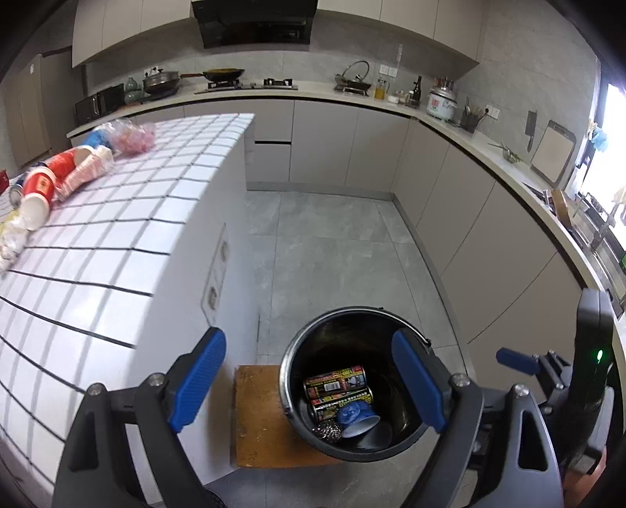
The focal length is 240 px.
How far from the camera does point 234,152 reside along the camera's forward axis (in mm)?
354

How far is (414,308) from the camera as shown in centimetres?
119.5

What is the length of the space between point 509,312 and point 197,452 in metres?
1.080

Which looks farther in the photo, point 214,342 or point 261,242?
point 261,242

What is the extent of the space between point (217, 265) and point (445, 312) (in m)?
1.258

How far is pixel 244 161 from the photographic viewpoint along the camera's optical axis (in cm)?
51.7

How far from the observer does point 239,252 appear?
23.44 inches

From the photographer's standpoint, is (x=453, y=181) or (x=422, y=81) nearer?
(x=453, y=181)

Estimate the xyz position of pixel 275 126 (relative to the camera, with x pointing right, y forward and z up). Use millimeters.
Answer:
(-204, 1400, 949)

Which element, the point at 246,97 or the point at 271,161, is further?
the point at 271,161

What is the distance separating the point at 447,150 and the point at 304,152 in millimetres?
968

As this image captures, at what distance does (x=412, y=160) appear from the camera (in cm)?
145.5

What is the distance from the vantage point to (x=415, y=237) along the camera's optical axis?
152.3cm

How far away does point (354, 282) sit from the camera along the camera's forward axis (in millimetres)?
1278

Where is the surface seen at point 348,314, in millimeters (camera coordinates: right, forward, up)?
(67, 370, -75)

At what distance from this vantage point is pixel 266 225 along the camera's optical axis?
5.032 ft

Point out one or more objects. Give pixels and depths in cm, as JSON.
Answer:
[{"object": "pale countertop", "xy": [448, 128], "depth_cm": 107.2}]

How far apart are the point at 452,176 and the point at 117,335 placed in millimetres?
1424
